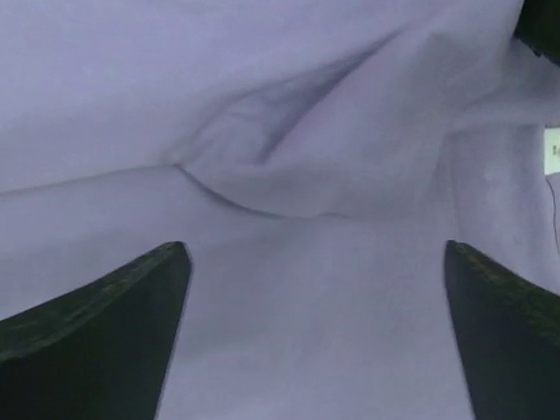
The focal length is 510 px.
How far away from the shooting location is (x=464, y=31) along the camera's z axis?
22.2cm

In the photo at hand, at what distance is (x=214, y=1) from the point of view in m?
0.210

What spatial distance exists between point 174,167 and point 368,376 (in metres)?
0.133

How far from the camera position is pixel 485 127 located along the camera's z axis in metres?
0.247

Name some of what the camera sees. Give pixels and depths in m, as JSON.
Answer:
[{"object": "cloth", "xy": [243, 73], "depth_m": 0.216}]

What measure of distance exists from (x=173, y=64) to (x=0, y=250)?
96 mm

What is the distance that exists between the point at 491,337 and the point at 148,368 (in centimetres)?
8.0

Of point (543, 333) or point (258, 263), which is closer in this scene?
point (543, 333)

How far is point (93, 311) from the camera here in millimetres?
99

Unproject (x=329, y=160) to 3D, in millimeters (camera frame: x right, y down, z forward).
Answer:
(23, -22, 226)

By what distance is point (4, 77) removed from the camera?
0.195 metres

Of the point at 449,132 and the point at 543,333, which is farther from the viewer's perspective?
the point at 449,132

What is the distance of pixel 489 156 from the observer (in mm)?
249

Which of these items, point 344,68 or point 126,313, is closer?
point 126,313

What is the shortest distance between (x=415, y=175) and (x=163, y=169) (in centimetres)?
11.5

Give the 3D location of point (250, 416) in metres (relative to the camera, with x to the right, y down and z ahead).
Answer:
(-0.013, 0.092, 0.230)

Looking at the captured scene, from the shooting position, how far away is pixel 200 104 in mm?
213

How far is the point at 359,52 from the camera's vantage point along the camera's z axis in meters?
0.228
